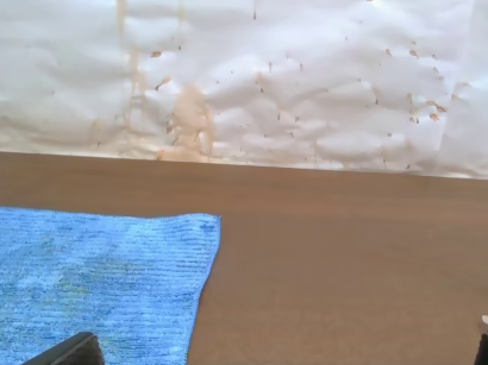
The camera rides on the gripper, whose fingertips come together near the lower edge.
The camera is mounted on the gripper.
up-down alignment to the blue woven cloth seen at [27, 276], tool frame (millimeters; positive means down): 136
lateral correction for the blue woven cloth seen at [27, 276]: left
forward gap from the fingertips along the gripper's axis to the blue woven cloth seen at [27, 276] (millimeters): 204
